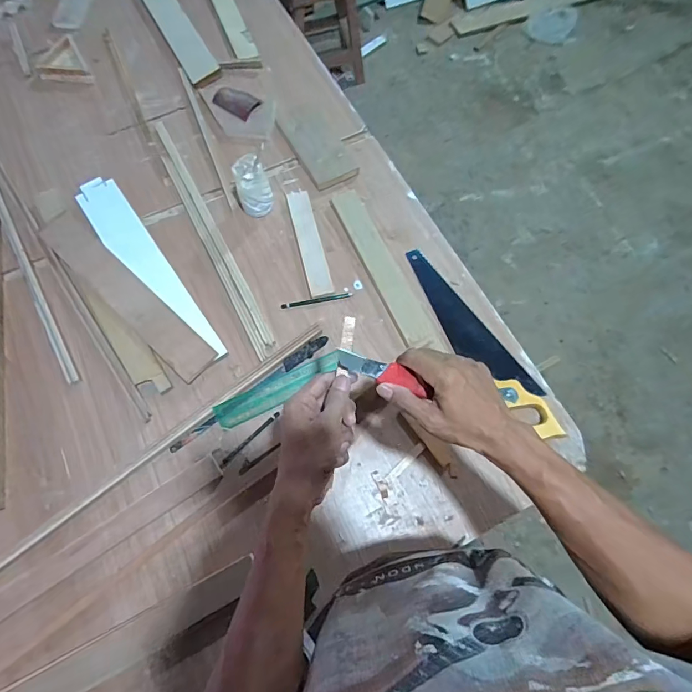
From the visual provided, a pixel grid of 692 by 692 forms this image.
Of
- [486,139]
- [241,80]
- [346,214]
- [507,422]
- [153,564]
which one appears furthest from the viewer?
[486,139]

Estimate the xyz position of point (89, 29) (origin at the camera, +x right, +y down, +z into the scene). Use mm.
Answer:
(-587, -725, 968)

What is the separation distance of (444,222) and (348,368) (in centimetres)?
139.4

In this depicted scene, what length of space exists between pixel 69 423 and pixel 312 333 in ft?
1.40

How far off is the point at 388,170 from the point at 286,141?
22.7 cm

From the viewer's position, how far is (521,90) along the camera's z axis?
190.0 centimetres

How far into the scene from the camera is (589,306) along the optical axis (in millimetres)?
1608

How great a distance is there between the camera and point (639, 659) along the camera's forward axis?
22.0 cm

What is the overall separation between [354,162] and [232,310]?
15.71 inches

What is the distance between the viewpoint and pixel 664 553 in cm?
34.4

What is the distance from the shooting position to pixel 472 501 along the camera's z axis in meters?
0.68

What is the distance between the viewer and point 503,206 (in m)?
1.75

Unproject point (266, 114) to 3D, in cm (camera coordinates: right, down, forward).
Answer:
(-16.8, -49.1, 90.0)

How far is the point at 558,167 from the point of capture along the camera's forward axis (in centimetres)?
176.5

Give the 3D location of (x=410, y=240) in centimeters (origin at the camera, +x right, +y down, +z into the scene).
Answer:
(12.7, -20.7, 83.1)

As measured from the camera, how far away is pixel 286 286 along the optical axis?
79.1 cm

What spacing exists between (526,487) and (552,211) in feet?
5.31

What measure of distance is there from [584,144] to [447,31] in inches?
33.76

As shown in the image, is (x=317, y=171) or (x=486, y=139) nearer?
(x=317, y=171)

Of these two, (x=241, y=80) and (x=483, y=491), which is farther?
(x=241, y=80)

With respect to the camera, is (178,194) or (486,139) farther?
(486,139)

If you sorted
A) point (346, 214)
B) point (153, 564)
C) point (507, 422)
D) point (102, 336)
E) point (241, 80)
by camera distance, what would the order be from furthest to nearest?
1. point (241, 80)
2. point (346, 214)
3. point (102, 336)
4. point (153, 564)
5. point (507, 422)

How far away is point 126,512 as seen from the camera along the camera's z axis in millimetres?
657
